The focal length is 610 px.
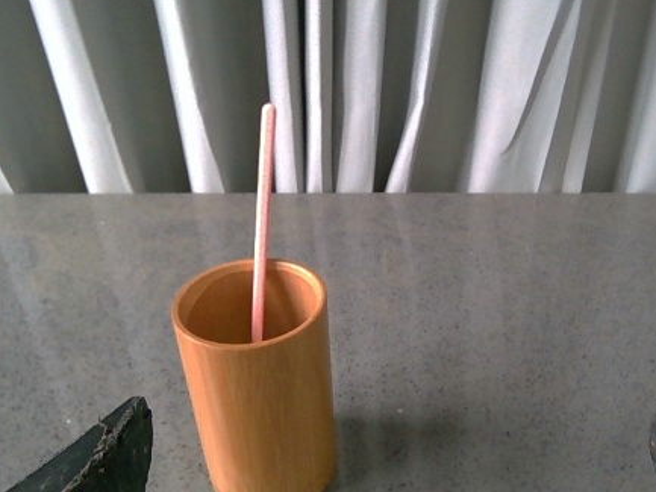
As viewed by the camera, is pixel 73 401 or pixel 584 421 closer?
pixel 584 421

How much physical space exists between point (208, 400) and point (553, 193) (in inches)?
20.71

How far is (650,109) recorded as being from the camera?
647 mm

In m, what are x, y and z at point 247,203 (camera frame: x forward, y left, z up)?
(0.702, 0.092, 0.048)

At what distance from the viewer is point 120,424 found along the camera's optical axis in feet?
0.287

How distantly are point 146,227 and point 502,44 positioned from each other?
41.9 centimetres

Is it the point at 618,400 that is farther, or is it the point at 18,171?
the point at 18,171

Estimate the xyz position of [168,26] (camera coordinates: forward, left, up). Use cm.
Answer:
(62.9, 16.1, 22.2)

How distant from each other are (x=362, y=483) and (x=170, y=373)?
0.584 feet

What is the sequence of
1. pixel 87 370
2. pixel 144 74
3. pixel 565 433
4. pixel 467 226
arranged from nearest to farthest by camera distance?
pixel 565 433, pixel 87 370, pixel 467 226, pixel 144 74

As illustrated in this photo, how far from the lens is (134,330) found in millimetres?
507

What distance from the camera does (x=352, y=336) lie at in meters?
0.487

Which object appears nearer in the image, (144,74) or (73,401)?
(73,401)

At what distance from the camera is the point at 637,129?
2.194ft

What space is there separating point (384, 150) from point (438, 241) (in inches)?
5.55

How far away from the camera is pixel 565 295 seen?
0.523 meters

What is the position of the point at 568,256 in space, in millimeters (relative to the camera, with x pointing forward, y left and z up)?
(579, -235, -10)

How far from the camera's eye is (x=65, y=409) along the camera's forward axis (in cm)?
43.2

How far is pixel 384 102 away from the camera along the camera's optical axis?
0.664 meters

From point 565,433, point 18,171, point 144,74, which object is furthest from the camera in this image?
point 18,171

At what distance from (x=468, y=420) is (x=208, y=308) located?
0.639 ft

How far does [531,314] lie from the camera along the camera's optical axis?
19.82 inches

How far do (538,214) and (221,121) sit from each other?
0.368 m
